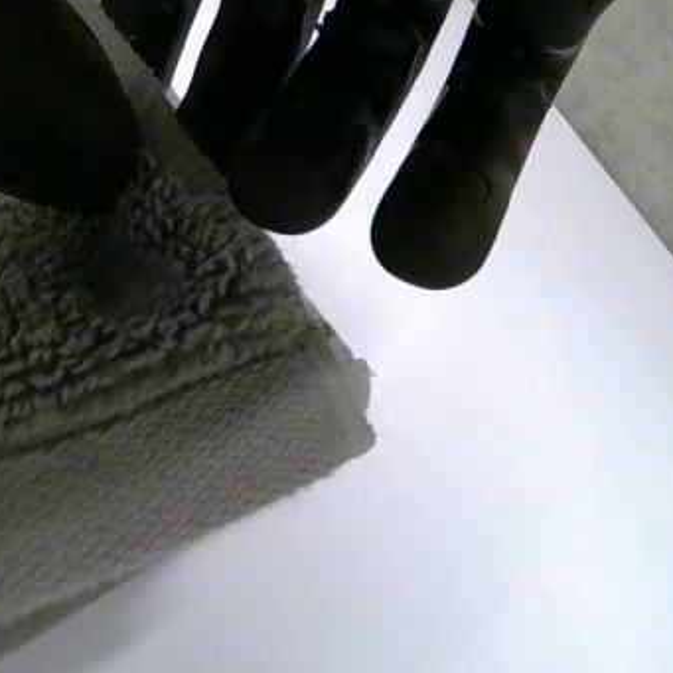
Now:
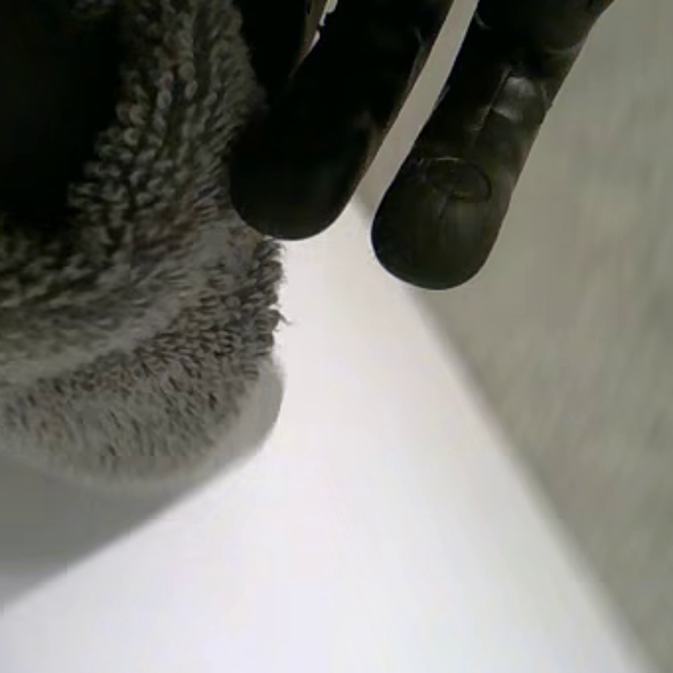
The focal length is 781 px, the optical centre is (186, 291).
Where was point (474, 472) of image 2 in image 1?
[584, 228]
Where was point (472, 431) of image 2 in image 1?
[586, 189]
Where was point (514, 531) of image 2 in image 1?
[637, 291]
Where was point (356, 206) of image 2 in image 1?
out of view
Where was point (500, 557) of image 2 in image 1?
[612, 312]
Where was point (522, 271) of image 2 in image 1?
out of view
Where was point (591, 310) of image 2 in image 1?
out of view
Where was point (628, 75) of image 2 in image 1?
out of view
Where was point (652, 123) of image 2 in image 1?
out of view
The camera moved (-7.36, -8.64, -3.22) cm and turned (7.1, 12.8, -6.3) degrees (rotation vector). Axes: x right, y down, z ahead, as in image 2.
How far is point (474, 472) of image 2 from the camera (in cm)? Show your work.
Same point in image 1: (584, 228)
Lens distortion: small
Corrected for the turn = (584, 228) rotated by (-7.1, -12.8, 6.3) degrees = (383, 358)
Shift in y = 358 - 472 = -114 px
Pixels from centre = 358 - 291 = 67 px
Depth = (focal length * move down - pixels from centre * move ahead) / shift = (781 * (-8.64) - 67 * (-3.22)) / (-114) = (-6747.84 - (-215.74)) / (-114) = -6532.1 / (-114) = 57.3 cm
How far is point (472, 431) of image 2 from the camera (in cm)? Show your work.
Same point in image 1: (586, 189)
Lens distortion: small
Corrected for the turn = (586, 189) rotated by (-7.1, -12.8, 6.3) degrees = (387, 322)
Shift in y = 322 - 431 = -109 px
Pixels from centre = 322 - 291 = 31 px
Depth = (focal length * move down - pixels from centre * move ahead) / shift = (781 * (-8.64) - 31 * (-3.22)) / (-109) = (-6747.84 - (-99.82)) / (-109) = -6648.02 / (-109) = 61.0 cm
